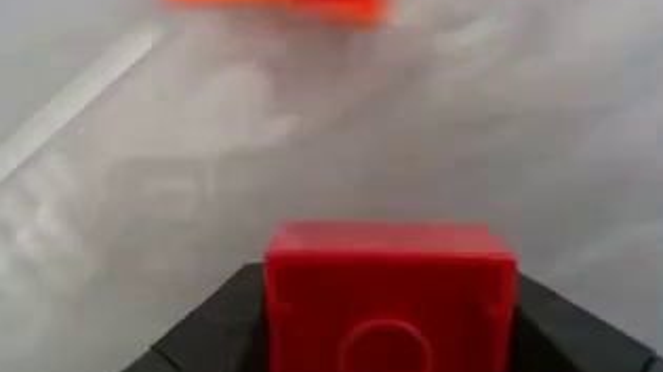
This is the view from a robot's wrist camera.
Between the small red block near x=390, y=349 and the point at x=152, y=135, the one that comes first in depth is the small red block near x=390, y=349.
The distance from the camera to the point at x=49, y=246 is 13 centimetres.
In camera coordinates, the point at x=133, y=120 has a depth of 13 centimetres.
